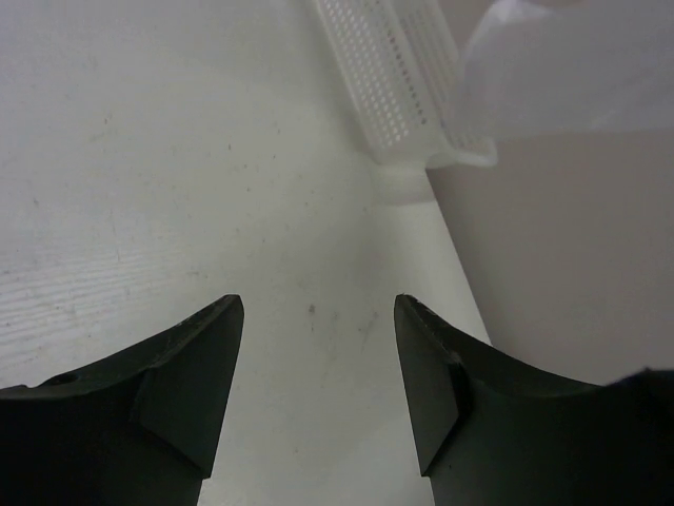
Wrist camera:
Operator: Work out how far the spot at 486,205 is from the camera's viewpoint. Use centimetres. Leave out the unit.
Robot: 67.9
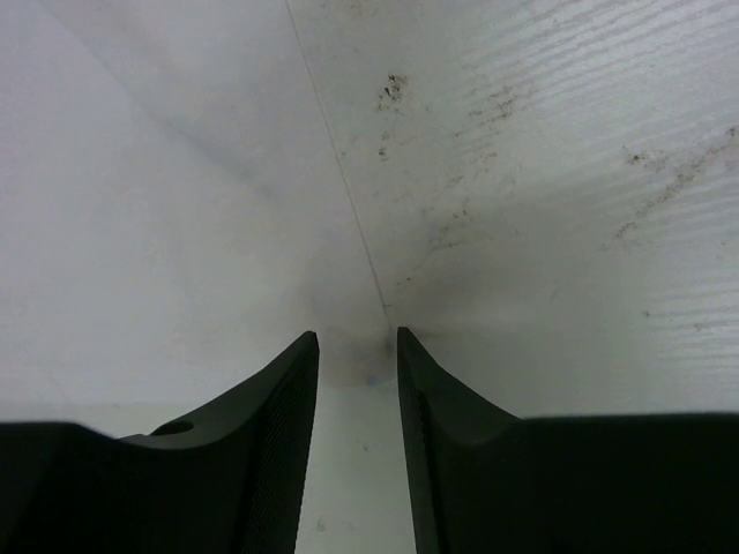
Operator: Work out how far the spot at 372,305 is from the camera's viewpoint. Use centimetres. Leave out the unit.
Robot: 15.2
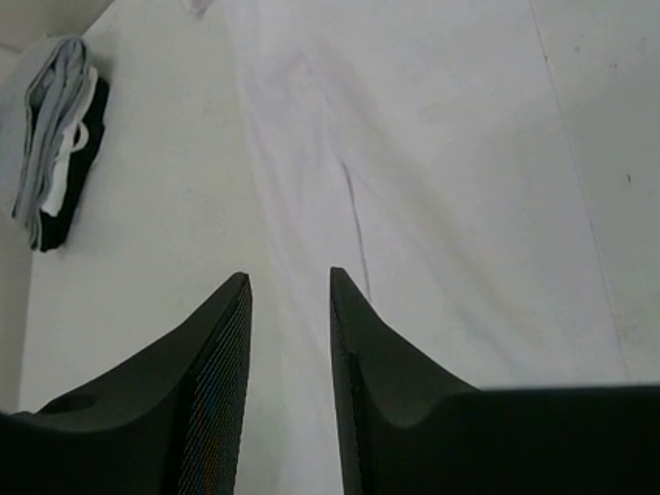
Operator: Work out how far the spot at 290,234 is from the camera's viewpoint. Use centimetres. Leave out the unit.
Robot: 37.0
